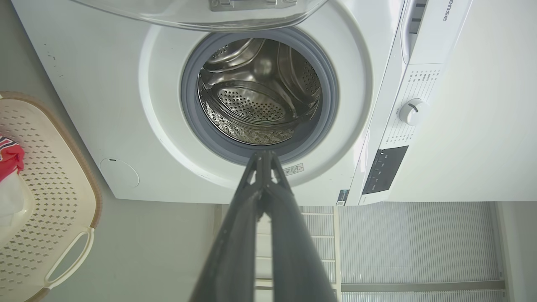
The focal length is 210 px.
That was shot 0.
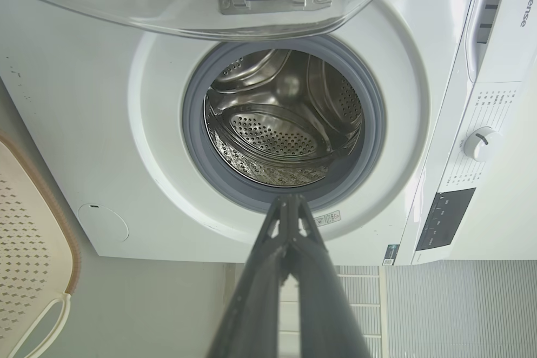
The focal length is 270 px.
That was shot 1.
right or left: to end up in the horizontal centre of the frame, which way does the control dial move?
Left
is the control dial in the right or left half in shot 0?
Right
